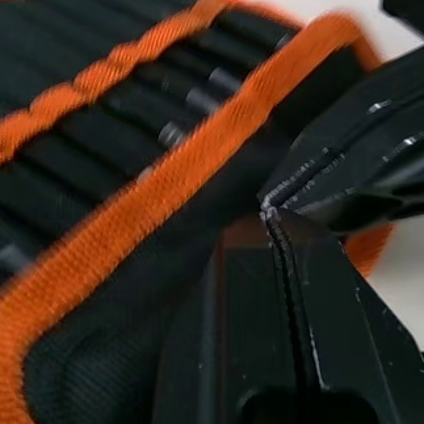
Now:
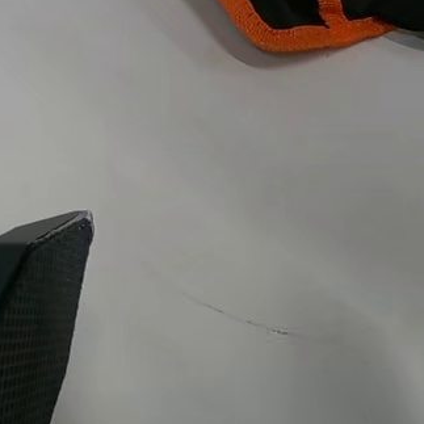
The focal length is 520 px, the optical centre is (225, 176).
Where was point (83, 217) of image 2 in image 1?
on the gripper
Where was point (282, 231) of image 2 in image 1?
out of view
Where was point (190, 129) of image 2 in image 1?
out of view
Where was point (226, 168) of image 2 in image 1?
out of view
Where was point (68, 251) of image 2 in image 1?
on the gripper
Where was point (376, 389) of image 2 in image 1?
out of view
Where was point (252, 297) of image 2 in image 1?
out of view
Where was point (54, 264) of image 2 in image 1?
on the gripper
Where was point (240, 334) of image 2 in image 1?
out of view
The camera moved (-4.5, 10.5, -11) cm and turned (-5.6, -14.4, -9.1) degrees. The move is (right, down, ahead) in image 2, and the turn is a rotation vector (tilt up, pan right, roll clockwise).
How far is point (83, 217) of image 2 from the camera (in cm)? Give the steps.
In image 1: it moves with the camera, so can't triangulate
Depth: about 9.8 cm
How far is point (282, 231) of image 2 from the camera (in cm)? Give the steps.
In image 1: out of view, so can't triangulate
Depth: about 15.6 cm
